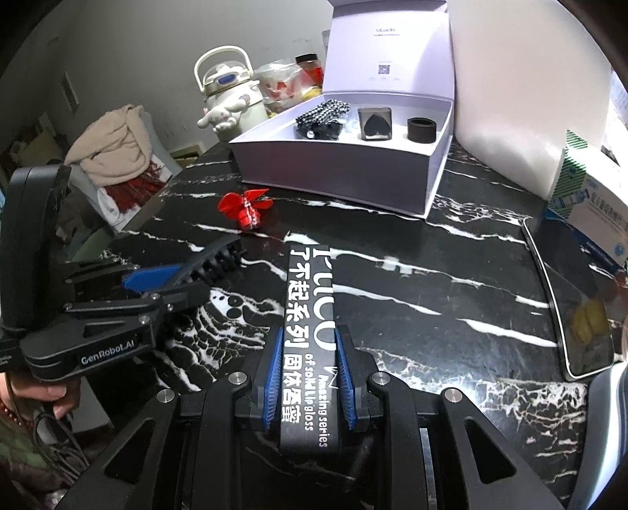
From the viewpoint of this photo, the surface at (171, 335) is 16.1 cm away.
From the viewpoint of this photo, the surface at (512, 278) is 12.8 cm away.
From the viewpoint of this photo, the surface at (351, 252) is 17.5 cm away.
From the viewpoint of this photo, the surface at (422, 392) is 7.0 cm away.
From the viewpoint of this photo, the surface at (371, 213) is 19.8 cm away.
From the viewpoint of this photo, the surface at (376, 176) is 17.9 cm away.
